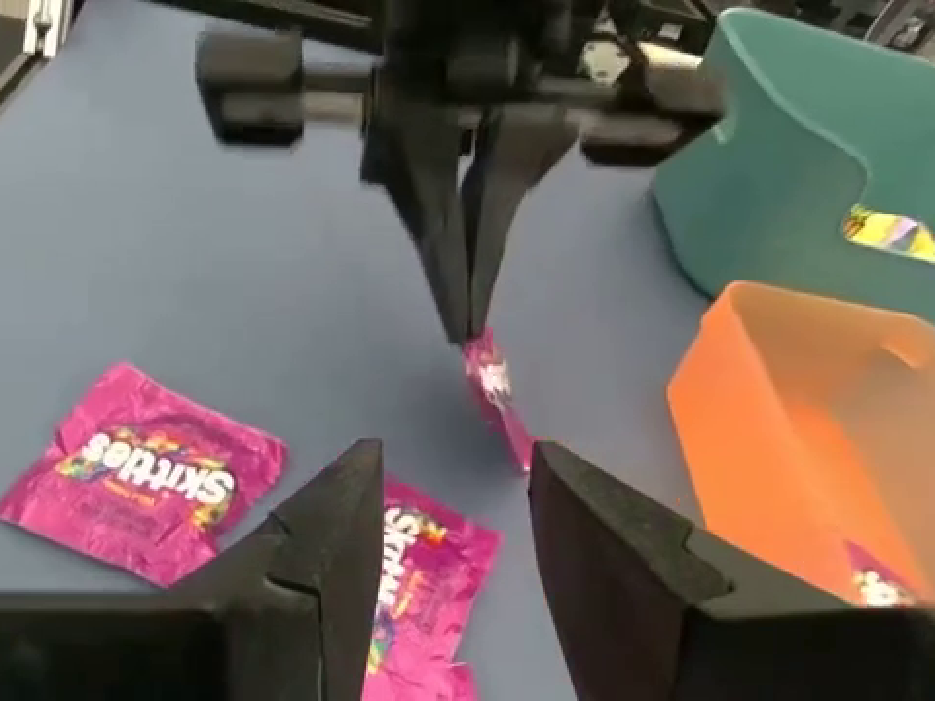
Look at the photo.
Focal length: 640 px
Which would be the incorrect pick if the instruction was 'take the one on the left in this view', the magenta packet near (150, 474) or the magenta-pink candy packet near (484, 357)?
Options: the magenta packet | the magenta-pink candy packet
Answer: the magenta-pink candy packet
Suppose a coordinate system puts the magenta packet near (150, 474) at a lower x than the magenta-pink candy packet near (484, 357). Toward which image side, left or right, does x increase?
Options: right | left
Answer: right
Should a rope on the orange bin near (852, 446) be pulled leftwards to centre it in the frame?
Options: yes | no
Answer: yes
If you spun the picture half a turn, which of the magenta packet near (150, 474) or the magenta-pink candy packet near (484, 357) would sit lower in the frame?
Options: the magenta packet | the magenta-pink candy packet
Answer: the magenta-pink candy packet
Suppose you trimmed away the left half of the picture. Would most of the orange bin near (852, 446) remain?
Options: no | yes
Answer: yes
